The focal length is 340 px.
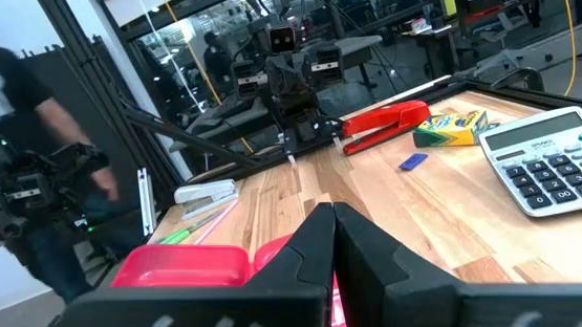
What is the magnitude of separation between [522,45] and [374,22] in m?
1.435

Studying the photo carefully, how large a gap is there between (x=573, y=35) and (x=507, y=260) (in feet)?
12.726

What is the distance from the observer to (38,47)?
2.828m

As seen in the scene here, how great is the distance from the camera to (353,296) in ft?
0.259

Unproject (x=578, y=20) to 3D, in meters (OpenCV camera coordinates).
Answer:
(2.751, -1.371, 3.091)

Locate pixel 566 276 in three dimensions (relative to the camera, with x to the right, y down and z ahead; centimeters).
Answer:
(21.3, 8.7, 25.3)

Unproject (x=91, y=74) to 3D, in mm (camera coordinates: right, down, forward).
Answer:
(-393, -175, 677)

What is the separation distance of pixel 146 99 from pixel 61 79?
80.2 centimetres

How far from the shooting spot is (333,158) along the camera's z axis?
0.658 meters

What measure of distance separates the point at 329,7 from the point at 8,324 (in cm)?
283.7

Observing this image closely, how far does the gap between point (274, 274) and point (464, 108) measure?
67.0 centimetres

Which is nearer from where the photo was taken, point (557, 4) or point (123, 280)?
point (123, 280)

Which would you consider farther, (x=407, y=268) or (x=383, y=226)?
(x=383, y=226)

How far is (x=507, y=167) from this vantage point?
0.369 m

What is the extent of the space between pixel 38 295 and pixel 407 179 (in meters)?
3.149

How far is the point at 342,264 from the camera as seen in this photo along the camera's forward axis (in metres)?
0.087

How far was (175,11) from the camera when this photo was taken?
3.272 m

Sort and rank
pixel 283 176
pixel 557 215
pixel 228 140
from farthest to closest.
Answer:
pixel 228 140 > pixel 283 176 > pixel 557 215

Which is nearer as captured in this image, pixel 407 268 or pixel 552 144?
pixel 407 268

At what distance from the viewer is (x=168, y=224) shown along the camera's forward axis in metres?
0.682

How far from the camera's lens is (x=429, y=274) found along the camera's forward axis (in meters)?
0.061

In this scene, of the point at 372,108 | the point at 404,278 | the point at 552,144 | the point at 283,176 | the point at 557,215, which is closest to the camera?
the point at 404,278

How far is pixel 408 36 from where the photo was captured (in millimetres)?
2500
